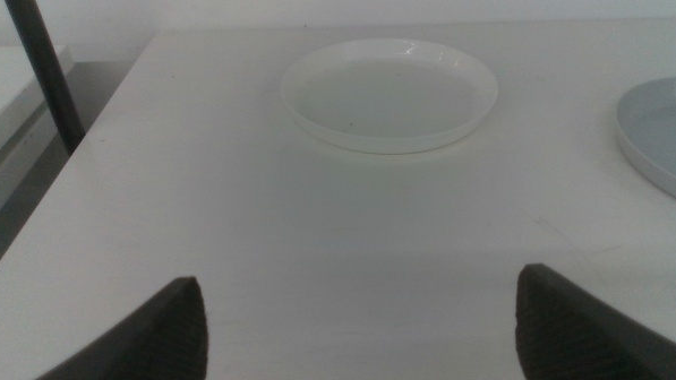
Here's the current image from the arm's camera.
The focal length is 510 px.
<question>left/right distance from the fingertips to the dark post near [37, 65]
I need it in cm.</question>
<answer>23.3 cm to the left</answer>
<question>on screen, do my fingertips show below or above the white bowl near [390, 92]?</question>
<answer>Below</answer>
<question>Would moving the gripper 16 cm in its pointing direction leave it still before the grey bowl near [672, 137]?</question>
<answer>Yes</answer>
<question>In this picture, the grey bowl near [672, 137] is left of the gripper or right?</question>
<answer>Right</answer>
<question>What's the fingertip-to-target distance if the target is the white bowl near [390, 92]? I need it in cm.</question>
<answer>About 36.4 cm</answer>
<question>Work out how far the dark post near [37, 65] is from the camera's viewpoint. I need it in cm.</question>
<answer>About 38.0 cm</answer>
